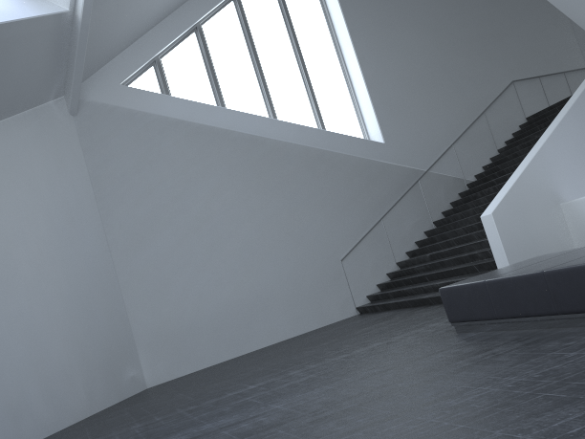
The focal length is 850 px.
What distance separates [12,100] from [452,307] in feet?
28.3

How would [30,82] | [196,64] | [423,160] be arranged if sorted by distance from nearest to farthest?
[30,82], [196,64], [423,160]

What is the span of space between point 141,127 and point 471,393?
12448 millimetres

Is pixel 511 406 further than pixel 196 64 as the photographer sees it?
No

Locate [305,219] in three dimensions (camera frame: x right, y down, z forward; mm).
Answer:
(290, -7, 19186)

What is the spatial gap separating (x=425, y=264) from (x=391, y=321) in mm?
3429

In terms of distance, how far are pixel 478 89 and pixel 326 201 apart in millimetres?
6296

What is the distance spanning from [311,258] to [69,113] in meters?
6.16

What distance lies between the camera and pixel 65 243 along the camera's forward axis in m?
15.1

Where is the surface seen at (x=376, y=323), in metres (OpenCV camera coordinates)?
(1.49, 1.85, 15.31)

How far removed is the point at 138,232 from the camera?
1705cm

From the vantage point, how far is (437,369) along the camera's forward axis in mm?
8036

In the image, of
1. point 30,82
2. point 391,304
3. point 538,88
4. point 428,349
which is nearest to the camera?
point 428,349

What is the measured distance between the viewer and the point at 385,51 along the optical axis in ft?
70.8

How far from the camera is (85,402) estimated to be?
14.3 metres

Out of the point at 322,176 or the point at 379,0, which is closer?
the point at 322,176

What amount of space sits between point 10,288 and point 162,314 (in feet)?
13.9

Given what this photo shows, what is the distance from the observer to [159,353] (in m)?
16.8

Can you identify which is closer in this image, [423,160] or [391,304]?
[391,304]

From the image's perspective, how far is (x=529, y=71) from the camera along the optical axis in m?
24.2

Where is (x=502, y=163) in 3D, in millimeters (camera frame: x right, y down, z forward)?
(5311, -1436, 21543)

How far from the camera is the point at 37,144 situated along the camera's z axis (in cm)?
1522

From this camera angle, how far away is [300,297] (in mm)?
18688
